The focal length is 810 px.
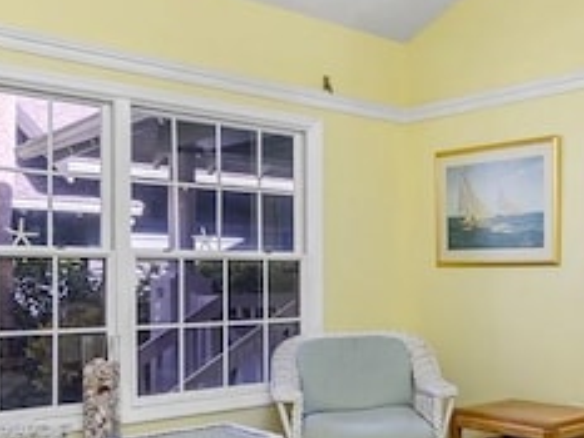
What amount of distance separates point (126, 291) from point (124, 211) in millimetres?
385

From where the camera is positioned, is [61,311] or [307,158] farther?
[307,158]

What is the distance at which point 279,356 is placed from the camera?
4217 mm

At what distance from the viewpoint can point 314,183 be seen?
474cm

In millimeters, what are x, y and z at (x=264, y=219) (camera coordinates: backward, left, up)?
(-4654, 128, -6)

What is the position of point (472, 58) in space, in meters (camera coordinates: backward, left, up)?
(-4.68, -1.06, 0.94)

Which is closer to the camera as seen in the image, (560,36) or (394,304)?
(560,36)

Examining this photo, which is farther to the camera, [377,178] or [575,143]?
[377,178]

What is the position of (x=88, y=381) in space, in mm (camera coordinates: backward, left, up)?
(-3759, 852, -718)

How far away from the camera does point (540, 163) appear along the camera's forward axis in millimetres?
4236

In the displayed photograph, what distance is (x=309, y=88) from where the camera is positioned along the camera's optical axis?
4724mm

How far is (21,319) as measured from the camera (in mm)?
3915

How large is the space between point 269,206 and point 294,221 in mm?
175

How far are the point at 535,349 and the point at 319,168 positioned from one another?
1.60m

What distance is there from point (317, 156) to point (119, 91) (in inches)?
45.2

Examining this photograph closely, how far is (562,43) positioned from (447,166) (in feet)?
3.30

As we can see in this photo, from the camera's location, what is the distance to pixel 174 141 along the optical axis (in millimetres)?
4369

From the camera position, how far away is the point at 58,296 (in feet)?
13.1

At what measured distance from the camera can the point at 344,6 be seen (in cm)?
467

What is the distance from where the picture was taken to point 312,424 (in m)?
3.84

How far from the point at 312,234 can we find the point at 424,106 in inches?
42.1
